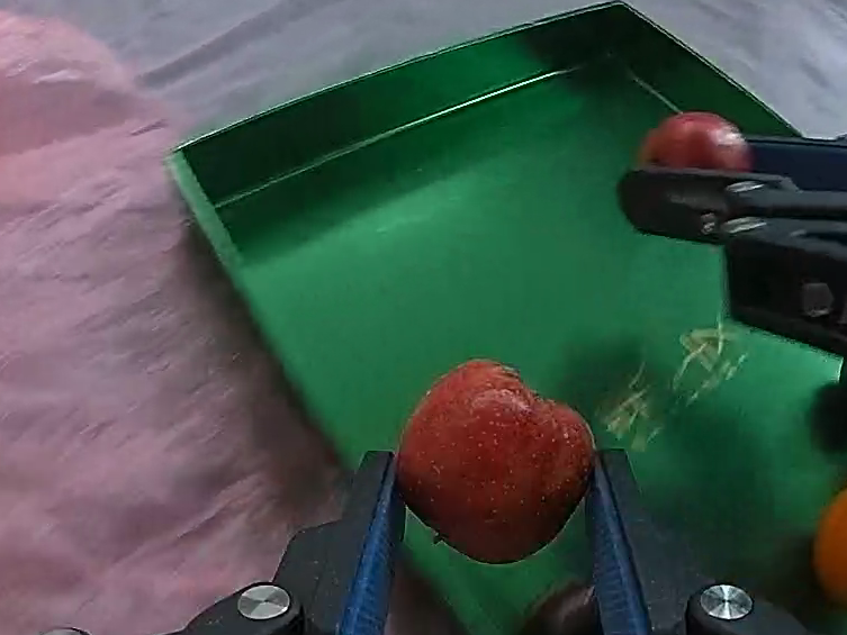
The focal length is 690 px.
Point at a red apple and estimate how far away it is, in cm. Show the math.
Position in the image: (494, 474)
Edge pixels: (412, 412), (570, 517)
Apparent size = sqrt((570 - 412)^2 + (517 - 412)^2) = 190 px
Actual size: about 3.1 cm
Distance = focal length * actual size / apparent size = 690 * 3.1 / 190 = 11.3 cm
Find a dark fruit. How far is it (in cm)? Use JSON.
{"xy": [559, 626], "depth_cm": 15.0}
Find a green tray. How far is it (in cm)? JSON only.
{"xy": [374, 210], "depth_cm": 24.9}
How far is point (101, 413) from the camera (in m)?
0.178
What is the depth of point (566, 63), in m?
0.311
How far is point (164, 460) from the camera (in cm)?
17.4
